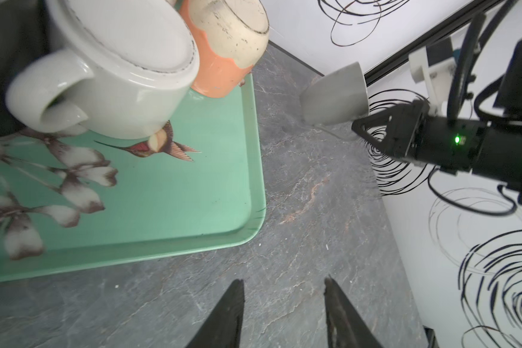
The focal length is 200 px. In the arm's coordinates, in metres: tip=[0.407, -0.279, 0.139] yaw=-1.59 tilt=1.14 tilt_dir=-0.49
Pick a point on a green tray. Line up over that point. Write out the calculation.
Green tray: at (198, 220)
Where the gripper would land: (182, 284)
Error right in the picture ≈ 0.002 m
Error up in the picture ≈ 0.053 m
Picture right, in the arm's axes = (cos(yaw), sin(yaw)) = (cos(-1.59), sin(-1.59)) = (-0.019, -1.000)
Picture up, in the arm's axes = (-sin(yaw), cos(yaw)) = (1.000, -0.019)
Move = error right × picture right + error up × picture up = 0.002 × (-0.019, -1.000) + 0.053 × (1.000, -0.019) = (0.053, -0.003) m
Goal = tip + move = (0.407, -0.279) + (0.053, -0.003) = (0.460, -0.282) m
Distance to move = √(0.053² + (-0.003)²) = 0.053 m
Lined up already (within 0.02 m)? 0.053 ≥ 0.02, so no
